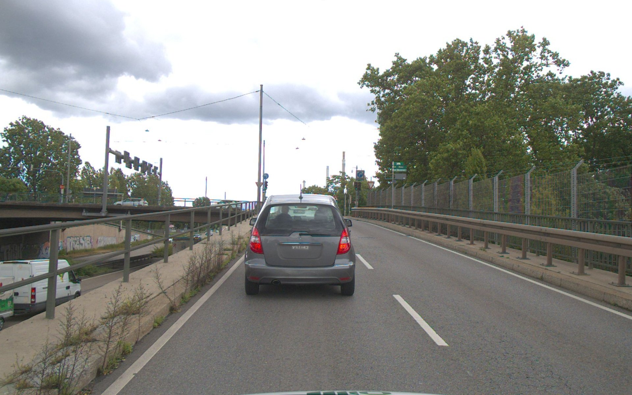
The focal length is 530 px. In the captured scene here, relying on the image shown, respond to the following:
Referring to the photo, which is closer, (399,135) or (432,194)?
(432,194)

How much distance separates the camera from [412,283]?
9.78 meters

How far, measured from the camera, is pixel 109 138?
54.7 m

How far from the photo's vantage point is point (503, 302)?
8092mm

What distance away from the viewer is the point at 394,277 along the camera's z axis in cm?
1055

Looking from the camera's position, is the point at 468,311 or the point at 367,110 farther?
the point at 367,110

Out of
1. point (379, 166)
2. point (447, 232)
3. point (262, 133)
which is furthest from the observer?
point (262, 133)

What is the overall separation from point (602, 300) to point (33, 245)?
247 feet

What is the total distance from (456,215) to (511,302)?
43.7 feet

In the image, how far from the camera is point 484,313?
285 inches

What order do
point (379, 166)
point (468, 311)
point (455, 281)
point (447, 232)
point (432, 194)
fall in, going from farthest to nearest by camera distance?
point (379, 166), point (432, 194), point (447, 232), point (455, 281), point (468, 311)

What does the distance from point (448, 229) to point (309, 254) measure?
41.7 feet

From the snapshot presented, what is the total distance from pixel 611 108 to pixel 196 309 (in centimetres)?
5788

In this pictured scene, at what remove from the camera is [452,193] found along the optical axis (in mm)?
22513

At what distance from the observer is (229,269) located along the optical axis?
37.0 feet

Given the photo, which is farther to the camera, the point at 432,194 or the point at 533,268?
the point at 432,194

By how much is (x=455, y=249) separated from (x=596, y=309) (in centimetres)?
891

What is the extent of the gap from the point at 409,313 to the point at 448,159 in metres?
25.9

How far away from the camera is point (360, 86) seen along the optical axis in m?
44.2

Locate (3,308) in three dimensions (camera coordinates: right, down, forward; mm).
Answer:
(-14054, 4832, 23527)

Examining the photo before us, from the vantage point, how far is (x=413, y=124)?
35672 millimetres

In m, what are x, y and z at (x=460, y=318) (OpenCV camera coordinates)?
(1.87, 1.60, 7.15)

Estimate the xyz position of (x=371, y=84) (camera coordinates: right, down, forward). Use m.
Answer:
(4.10, -8.63, 43.71)
